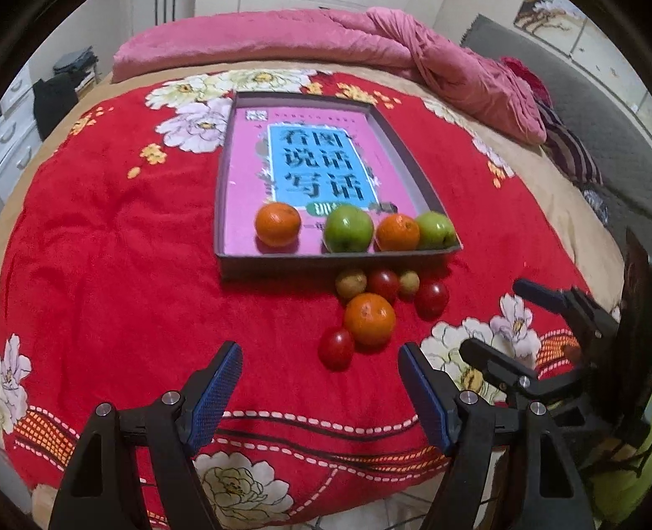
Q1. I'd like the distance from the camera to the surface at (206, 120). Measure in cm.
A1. 30.8 cm

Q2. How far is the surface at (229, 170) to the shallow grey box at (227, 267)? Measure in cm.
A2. 13.4 cm

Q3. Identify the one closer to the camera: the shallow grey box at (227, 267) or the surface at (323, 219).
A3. the shallow grey box at (227, 267)

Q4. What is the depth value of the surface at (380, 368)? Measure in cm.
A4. 19.2 cm

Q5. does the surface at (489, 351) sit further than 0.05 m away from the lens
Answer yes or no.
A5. yes

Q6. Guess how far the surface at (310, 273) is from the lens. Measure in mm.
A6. 217 mm

